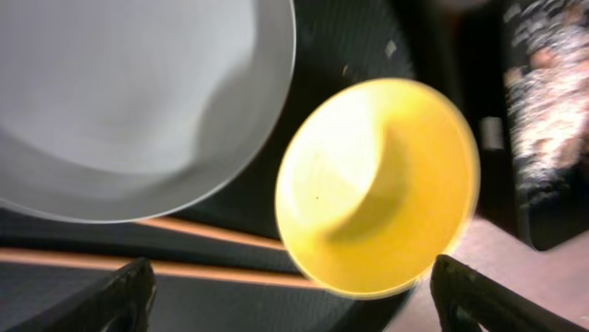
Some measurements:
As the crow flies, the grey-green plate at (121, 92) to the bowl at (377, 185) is 16.4 cm.
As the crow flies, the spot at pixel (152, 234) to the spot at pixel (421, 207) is 16.8 cm.
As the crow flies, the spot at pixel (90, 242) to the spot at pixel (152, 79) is 9.8 cm.
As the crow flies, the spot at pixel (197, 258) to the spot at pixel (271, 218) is 5.3 cm.
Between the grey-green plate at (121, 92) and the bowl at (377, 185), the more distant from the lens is the bowl.
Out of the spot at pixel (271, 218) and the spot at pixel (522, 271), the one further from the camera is the spot at pixel (522, 271).
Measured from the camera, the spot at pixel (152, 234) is 17.6 cm away.
